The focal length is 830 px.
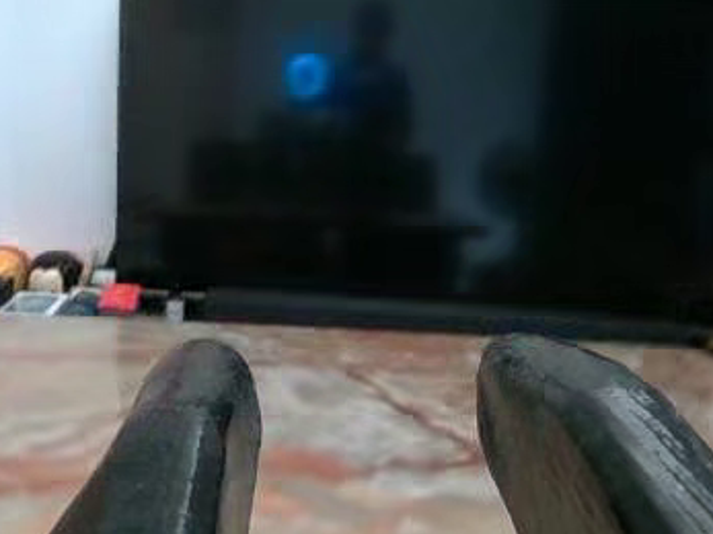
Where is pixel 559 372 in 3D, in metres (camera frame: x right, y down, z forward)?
(0.020, 0.011, 0.085)

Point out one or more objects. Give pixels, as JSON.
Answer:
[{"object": "dark television", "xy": [446, 111]}]

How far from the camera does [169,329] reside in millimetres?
866

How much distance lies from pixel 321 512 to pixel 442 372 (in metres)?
0.310

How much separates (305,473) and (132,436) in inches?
17.90

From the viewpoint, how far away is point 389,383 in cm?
71.4

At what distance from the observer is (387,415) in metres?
0.628

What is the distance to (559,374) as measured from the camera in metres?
0.084

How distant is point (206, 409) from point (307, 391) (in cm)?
60.5

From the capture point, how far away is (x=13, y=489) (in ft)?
1.507

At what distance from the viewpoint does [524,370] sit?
0.089 m

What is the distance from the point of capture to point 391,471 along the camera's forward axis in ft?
1.724

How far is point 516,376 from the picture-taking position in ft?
0.297

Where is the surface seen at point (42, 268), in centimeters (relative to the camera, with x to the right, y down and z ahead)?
(-59.5, 0.2, 151.4)
